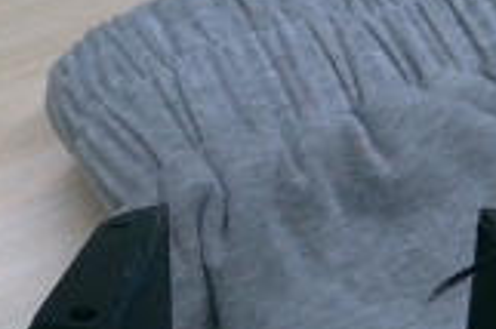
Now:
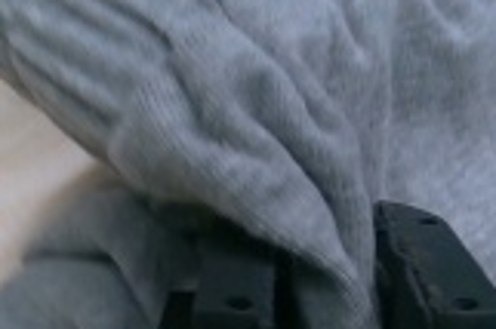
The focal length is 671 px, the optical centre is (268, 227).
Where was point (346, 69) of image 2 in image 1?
moved
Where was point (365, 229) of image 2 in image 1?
moved
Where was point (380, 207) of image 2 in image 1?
moved
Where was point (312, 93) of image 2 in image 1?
moved
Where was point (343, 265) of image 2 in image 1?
moved
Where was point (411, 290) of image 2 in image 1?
on the gripper
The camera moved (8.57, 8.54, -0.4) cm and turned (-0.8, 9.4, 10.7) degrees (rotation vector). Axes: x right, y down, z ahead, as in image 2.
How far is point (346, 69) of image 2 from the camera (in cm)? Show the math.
Match in image 1: it moved, so can't triangulate
Estimated depth ≈ 9.8 cm
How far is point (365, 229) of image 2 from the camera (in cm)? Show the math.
Match in image 1: it moved, so can't triangulate
Estimated depth ≈ 9.3 cm
